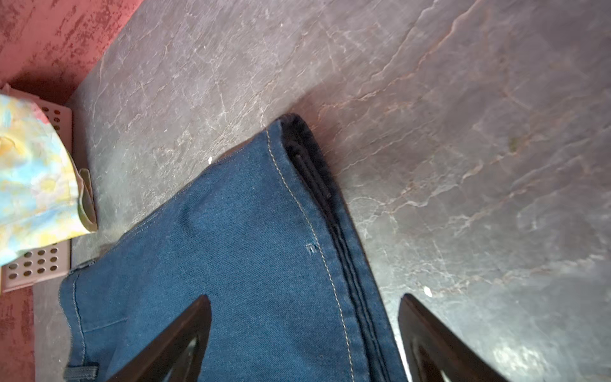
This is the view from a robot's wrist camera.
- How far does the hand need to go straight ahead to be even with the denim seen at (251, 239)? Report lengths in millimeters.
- 79 mm.
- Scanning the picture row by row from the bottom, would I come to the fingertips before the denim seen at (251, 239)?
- Yes.
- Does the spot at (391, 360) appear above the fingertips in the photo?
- No.
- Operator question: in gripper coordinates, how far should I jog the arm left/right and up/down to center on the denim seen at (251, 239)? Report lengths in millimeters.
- Left: 40 mm, then down: 30 mm.
